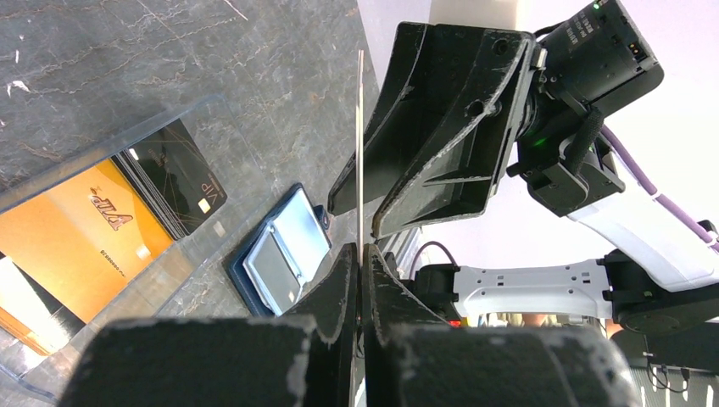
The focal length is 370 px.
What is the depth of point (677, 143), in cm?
61.8
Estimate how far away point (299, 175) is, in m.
0.470
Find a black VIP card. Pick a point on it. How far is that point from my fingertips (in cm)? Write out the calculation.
Where the fingertips would meet: pixel (360, 250), depth ≈ 14.9 cm
Black VIP card: pixel (168, 157), depth ≈ 28.6 cm
Ahead = object depth - fingertip depth = 28.6 - 14.9 = 13.7 cm
Right of the fingertips ≈ -15.3 cm
Down from the fingertips ≈ -5.6 cm
Straight-line distance = sqrt(ahead^2 + right^2 + down^2) = sqrt(13.7^2 + (-15.3)^2 + (-5.6)^2) = 21.3 cm
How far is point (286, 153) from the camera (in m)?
0.450
